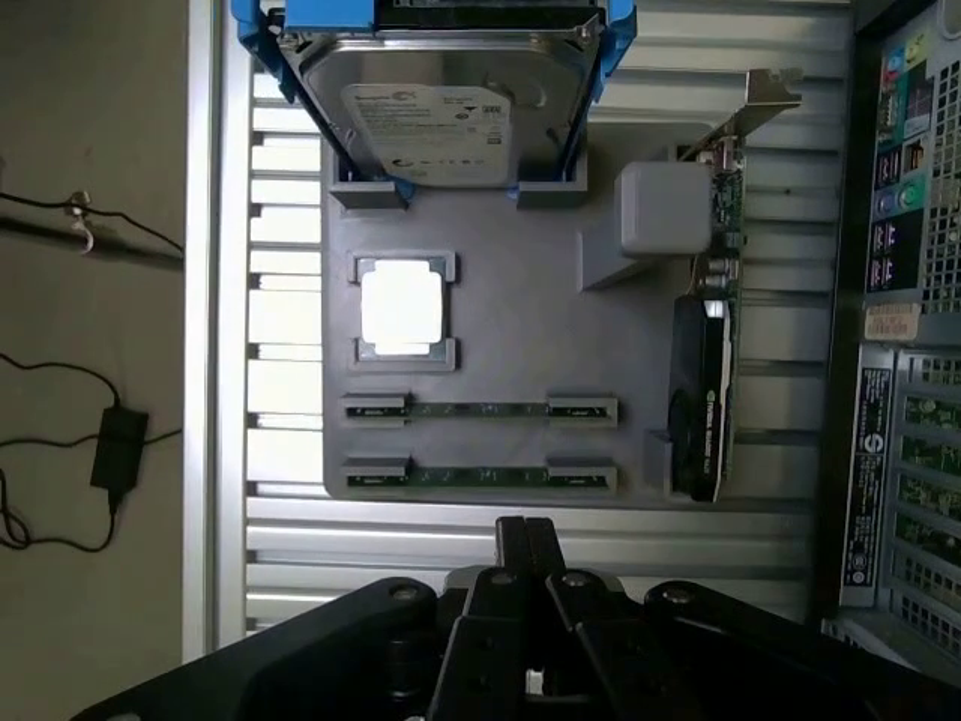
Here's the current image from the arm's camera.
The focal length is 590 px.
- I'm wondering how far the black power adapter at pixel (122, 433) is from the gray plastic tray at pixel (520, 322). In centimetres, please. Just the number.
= 115.7
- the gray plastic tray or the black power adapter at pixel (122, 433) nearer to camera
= gray plastic tray
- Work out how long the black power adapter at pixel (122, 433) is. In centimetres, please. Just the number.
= 19.7
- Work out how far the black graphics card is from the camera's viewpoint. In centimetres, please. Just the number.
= 25.8
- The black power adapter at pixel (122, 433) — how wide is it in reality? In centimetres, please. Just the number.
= 9.0
